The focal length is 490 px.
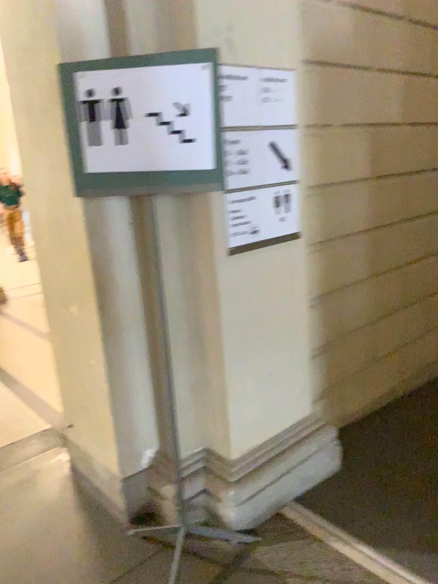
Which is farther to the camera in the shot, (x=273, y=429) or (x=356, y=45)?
(x=356, y=45)

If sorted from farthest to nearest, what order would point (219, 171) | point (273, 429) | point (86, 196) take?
point (273, 429)
point (86, 196)
point (219, 171)

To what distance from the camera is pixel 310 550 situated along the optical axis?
190 centimetres

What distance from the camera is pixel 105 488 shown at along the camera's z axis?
228cm

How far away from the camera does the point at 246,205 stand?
1.89m

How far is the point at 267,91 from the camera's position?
6.14ft

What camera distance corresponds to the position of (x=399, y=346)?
3203mm

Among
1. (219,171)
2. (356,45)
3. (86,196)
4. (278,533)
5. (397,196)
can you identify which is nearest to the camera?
(219,171)

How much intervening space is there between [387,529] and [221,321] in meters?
1.09

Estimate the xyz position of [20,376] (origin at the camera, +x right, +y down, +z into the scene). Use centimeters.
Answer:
(-154, 67, 376)

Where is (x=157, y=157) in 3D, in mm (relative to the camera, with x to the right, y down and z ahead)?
(-193, -411, 1506)

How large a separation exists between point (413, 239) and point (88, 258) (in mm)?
2164

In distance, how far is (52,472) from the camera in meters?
2.53

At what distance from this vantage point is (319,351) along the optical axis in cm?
260

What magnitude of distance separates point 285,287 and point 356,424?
1232mm

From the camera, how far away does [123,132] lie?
150 centimetres

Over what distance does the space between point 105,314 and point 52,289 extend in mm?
414

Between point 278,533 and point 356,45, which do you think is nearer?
point 278,533

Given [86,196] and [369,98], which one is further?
[369,98]

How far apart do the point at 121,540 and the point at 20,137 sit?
1.73m

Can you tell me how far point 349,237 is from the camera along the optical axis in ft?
8.72

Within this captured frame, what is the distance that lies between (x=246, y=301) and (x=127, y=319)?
489 millimetres

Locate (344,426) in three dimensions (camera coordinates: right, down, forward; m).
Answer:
(0.73, 0.80, 2.85)
